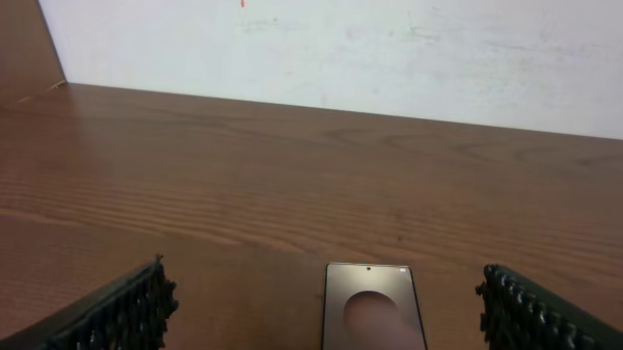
**Question:** Which way should I jog the tool to line it up with the phone at pixel (x=372, y=322), left or right?
a) left b) right
**Answer:** b) right

**Question:** Going 16 centimeters along the direction the fingers point: short of the phone at pixel (x=372, y=322) still?
a) Yes b) No
**Answer:** b) No

**Question:** Determine, in the wrist camera frame, whether the TCP must shift up or down to point straight at the phone at pixel (x=372, y=322).
a) down b) up
**Answer:** a) down

